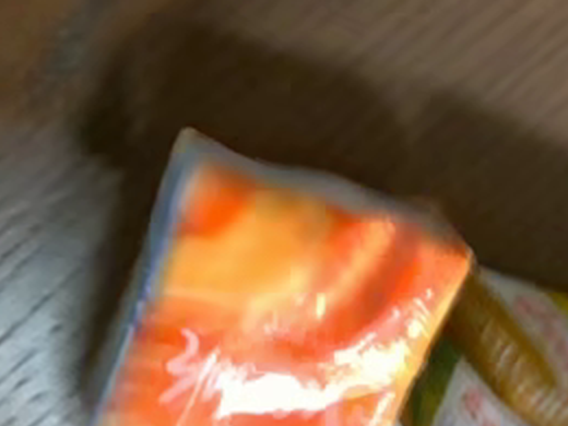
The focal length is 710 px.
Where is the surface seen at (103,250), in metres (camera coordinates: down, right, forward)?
(0.007, -0.034, 0.134)

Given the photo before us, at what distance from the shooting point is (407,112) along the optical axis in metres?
0.141

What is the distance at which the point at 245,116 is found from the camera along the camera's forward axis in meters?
0.132

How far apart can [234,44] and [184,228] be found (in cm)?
4.0

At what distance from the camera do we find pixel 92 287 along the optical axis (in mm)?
136

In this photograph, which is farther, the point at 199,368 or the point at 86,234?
the point at 86,234

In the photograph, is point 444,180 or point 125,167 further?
point 444,180

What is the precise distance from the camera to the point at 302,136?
137 mm

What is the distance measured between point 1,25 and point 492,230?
107mm

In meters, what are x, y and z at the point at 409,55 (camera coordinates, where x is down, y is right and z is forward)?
(-0.029, 0.024, 0.136)

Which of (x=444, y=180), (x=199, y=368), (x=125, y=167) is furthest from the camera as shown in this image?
(x=444, y=180)

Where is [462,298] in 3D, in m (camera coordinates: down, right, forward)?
(0.017, 0.036, 0.143)

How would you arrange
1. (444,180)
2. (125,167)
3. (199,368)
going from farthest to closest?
(444,180), (125,167), (199,368)

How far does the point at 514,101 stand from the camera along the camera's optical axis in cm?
14.7

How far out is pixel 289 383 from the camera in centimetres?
11.2

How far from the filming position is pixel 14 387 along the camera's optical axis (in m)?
0.139

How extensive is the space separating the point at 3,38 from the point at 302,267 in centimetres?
6.1

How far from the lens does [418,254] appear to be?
110 millimetres

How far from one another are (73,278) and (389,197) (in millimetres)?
64

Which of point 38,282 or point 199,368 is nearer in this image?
point 199,368

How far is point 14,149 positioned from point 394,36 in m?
0.071

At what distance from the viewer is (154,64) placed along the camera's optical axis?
0.406 ft

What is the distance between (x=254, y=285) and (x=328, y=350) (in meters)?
0.017
